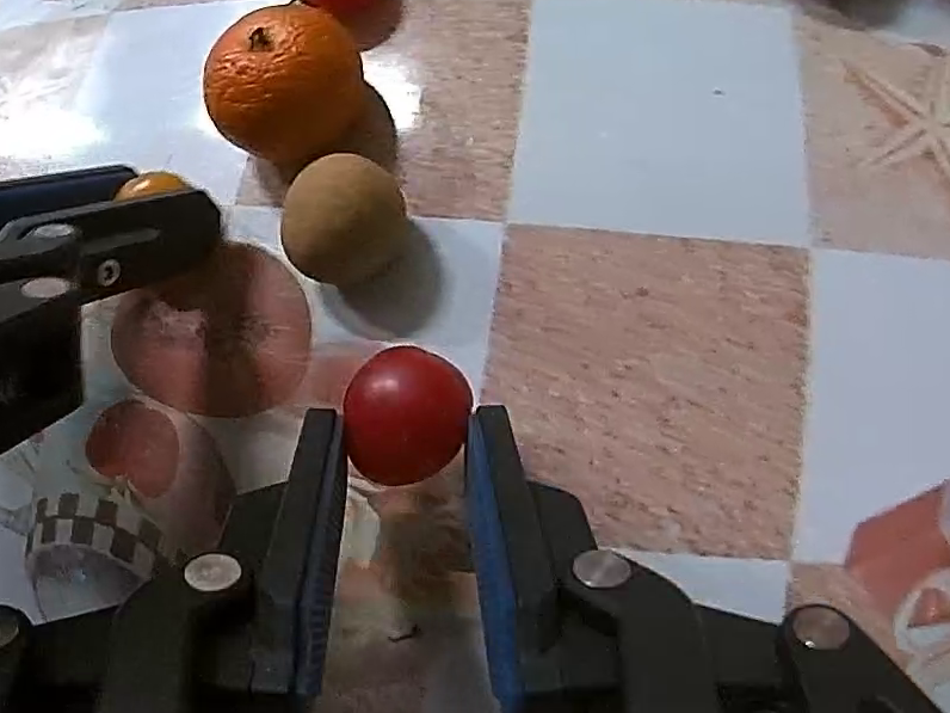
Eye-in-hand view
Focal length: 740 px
| grip width for the brown fruit at pixel [343, 216] | 2.5 cm |
| camera proximity the brown fruit at pixel [343, 216] vs the red tomato at pixel [408, 400] | The red tomato |
